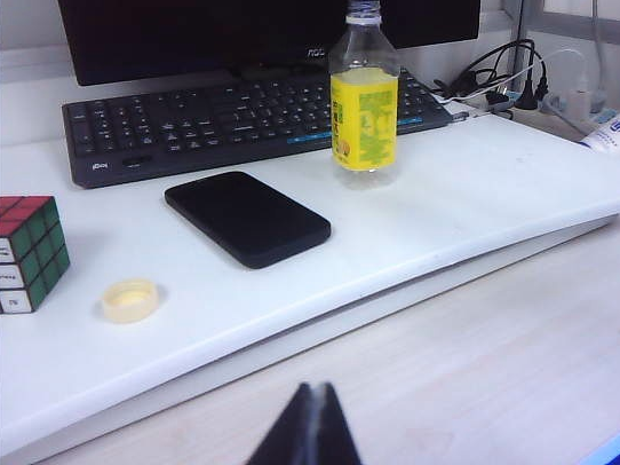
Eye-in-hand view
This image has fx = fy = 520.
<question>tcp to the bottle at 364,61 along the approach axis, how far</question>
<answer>39 centimetres</answer>
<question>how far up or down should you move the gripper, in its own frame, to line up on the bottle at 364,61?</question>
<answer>down by 4 centimetres</answer>
